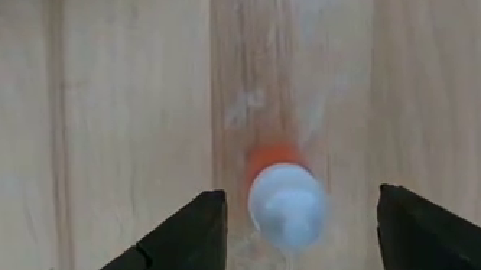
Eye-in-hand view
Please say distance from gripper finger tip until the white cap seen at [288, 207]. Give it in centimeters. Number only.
0.7
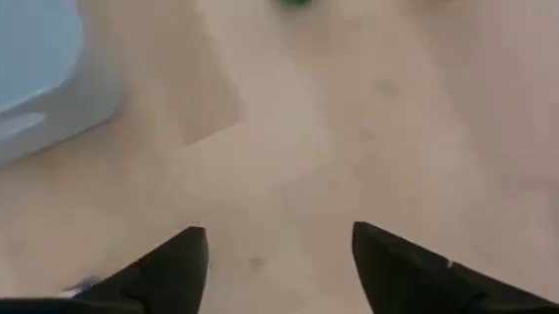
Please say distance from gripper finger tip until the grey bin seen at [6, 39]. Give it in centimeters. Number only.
23.4
